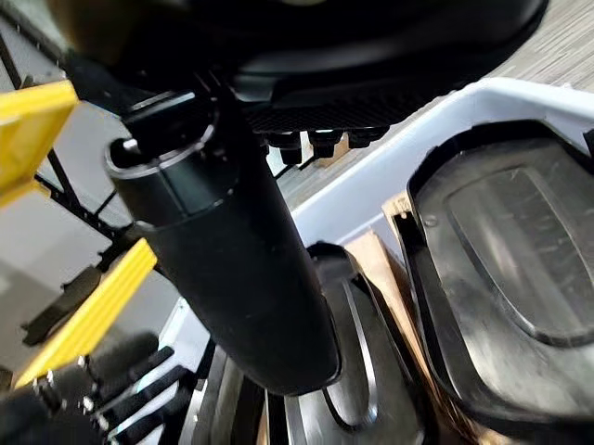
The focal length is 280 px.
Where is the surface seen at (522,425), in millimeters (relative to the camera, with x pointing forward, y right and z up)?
(121, 100, -85)

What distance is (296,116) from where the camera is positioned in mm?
65

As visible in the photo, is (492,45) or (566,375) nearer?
(492,45)

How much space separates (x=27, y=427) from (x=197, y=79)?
0.668 feet

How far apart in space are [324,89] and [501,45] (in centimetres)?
2.8

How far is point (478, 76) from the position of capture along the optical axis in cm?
5.0

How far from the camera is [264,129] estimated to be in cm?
7.3

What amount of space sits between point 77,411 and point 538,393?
30.0 cm

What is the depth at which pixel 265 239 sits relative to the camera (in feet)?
0.207

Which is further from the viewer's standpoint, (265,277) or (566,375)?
(566,375)

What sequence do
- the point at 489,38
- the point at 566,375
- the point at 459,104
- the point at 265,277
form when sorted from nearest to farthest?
the point at 489,38
the point at 265,277
the point at 566,375
the point at 459,104

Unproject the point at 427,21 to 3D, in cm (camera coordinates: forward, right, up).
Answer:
(3.9, 1.9, 2.9)

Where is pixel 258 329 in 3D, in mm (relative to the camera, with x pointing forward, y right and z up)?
(73, -9, -25)

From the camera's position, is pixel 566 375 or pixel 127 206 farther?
pixel 566 375

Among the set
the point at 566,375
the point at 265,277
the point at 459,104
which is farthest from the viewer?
the point at 459,104

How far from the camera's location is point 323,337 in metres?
0.088

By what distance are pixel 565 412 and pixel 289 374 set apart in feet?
0.397

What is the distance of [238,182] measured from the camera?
5.6 cm

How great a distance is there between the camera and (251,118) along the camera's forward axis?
0.214ft

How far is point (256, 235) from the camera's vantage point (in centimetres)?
6.2

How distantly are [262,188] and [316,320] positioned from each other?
0.044 metres

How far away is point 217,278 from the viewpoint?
0.206ft
